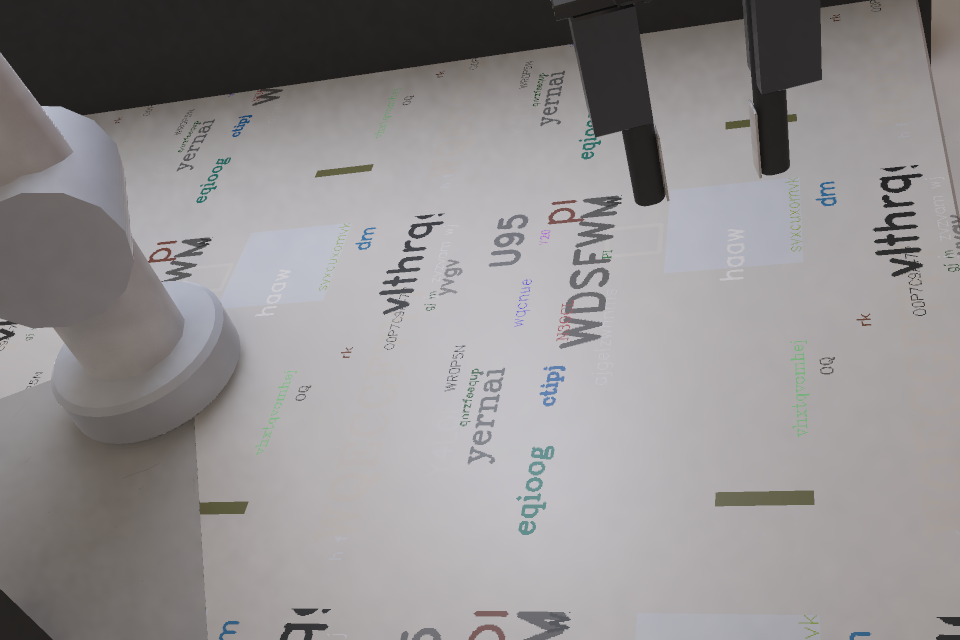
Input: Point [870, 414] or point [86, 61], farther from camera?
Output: Point [86, 61]
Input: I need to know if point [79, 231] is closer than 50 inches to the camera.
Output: Yes
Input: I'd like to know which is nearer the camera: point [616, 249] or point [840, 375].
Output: Point [840, 375]
